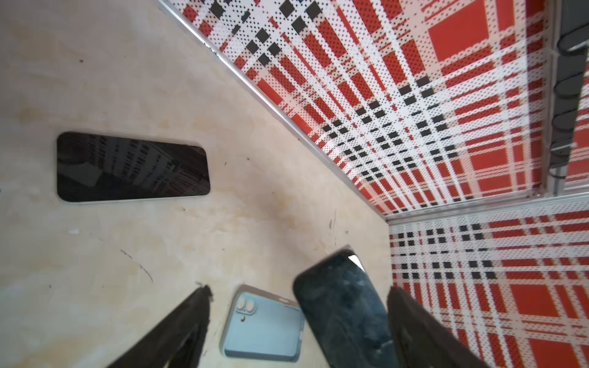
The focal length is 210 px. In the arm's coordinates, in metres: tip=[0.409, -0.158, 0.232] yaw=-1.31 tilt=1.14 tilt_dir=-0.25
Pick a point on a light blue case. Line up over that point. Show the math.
Light blue case: at (263, 328)
Going straight down, the gripper lands at: (148, 294)
Error right in the image: about 0.165 m
Error up in the image: about -0.046 m
Image right, in the arm's axes = (cos(yaw), sin(yaw)) = (cos(-1.31), sin(-1.31)) = (0.258, -0.966)
Image up, in the arm's axes = (-sin(yaw), cos(yaw)) = (0.966, 0.258)
Move = error right * image right + error up * image up = 0.165 * (0.258, -0.966) + (-0.046) * (0.966, 0.258) = (-0.002, -0.171) m
Goal = tip + move = (0.409, -0.158) + (-0.002, -0.171) = (0.407, -0.329) m
Length of the move = sqrt((-0.002)^2 + (-0.171)^2) = 0.171 m
Lined up already (within 0.02 m)? 0.171 >= 0.02, so no
